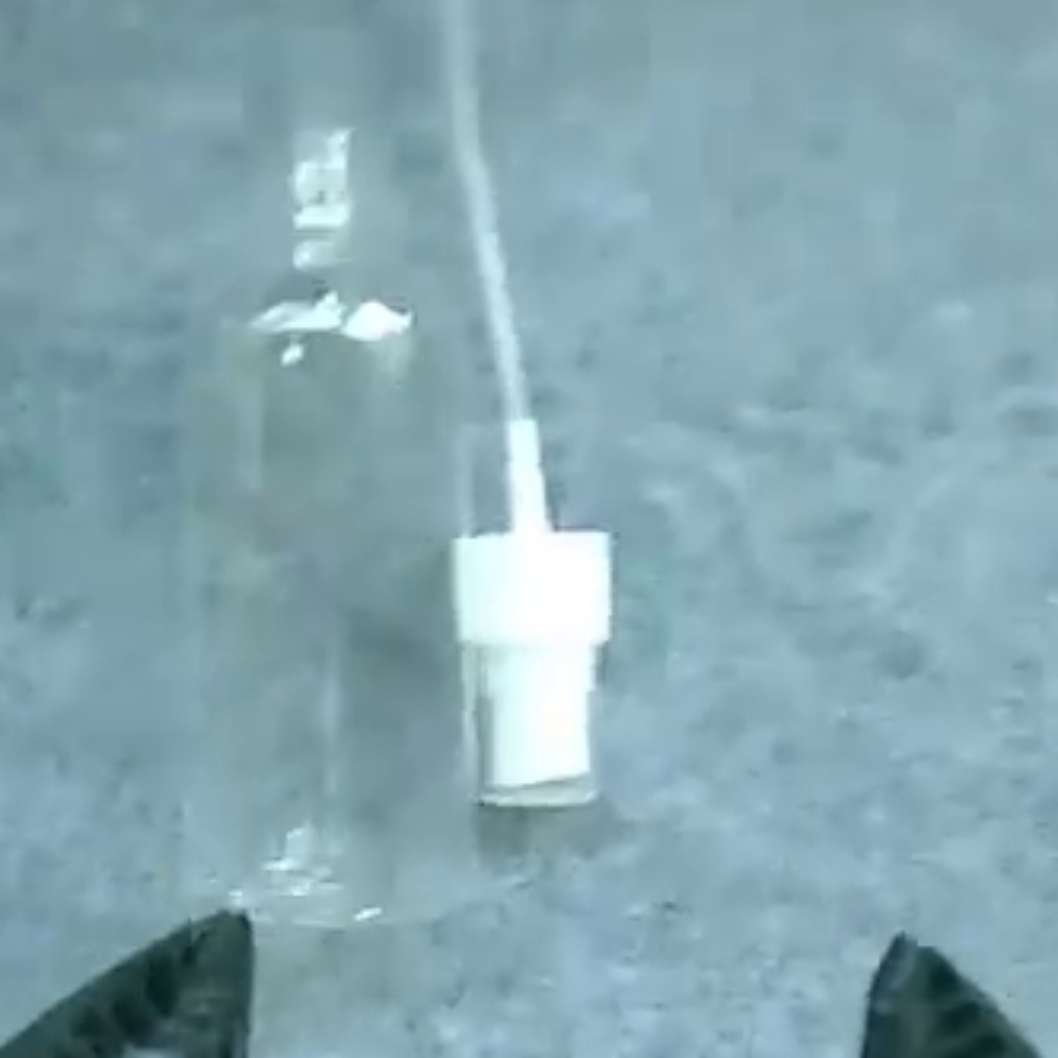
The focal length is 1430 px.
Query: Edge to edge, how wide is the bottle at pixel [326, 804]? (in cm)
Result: 4.4
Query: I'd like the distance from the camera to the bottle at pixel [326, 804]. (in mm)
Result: 227
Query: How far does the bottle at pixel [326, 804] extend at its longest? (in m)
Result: 0.129
